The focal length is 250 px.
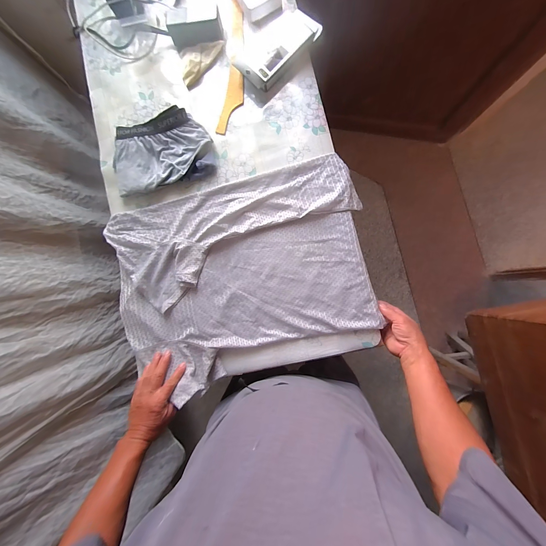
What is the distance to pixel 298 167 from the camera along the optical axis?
0.604 meters

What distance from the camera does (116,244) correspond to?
62.3cm

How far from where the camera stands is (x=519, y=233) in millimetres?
1338

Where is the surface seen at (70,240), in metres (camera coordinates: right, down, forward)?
(-0.747, -0.122, 0.910)

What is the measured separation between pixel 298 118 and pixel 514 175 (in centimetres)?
153.9

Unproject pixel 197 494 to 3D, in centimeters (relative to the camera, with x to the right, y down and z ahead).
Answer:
(-7.8, 22.8, 25.3)

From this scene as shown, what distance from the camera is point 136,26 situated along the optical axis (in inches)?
25.84

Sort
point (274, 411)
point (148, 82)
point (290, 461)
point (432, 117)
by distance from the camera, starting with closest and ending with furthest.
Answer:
1. point (290, 461)
2. point (274, 411)
3. point (148, 82)
4. point (432, 117)

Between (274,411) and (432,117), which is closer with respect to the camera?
(274,411)

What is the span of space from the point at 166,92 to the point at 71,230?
2.063 ft

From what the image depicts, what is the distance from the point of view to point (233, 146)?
633 mm

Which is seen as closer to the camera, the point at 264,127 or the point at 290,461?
the point at 290,461

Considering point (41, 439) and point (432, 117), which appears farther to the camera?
point (432, 117)

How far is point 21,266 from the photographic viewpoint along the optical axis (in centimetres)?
69.0

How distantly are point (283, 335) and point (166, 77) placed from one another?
75.5 centimetres

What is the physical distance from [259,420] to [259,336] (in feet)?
0.833

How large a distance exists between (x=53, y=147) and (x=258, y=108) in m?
0.819

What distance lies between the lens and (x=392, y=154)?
144.4 cm

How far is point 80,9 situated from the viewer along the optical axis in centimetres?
71.1

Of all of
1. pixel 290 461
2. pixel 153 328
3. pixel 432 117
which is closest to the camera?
pixel 290 461

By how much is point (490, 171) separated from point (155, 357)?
1.917 metres

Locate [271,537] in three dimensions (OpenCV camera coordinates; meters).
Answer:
(-0.001, 0.222, 0.207)

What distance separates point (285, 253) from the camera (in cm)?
59.3
